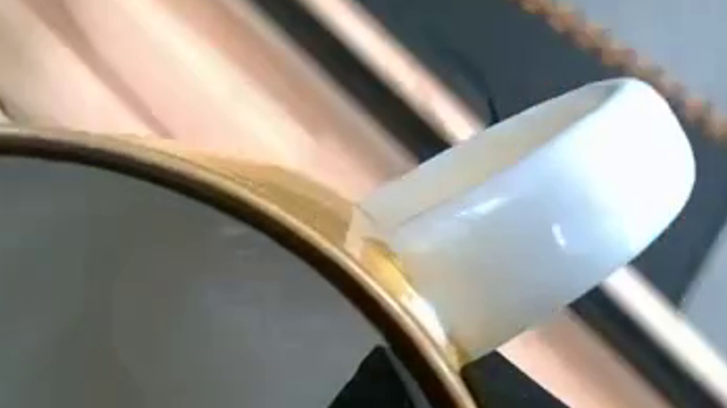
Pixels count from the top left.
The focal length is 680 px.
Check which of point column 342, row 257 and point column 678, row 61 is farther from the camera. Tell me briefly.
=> That's point column 678, row 61.
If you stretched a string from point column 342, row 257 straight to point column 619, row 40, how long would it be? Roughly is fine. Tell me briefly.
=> About 148 centimetres, straight-line.
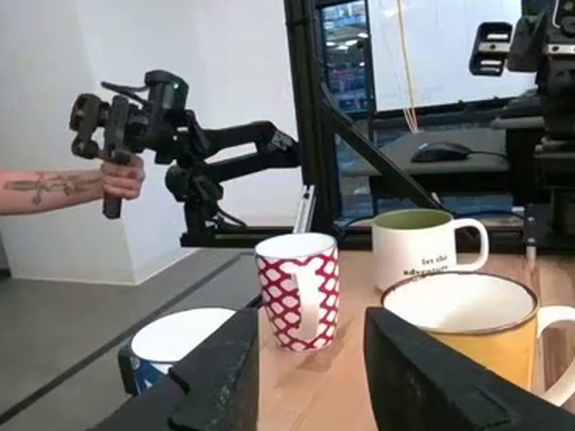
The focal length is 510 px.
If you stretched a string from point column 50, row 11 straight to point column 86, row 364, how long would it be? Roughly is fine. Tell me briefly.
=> About 207 centimetres, straight-line.
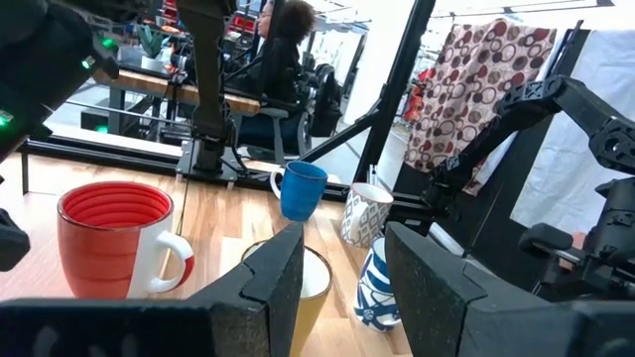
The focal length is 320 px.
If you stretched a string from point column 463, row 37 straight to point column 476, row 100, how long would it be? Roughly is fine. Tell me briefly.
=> About 57 centimetres, straight-line.
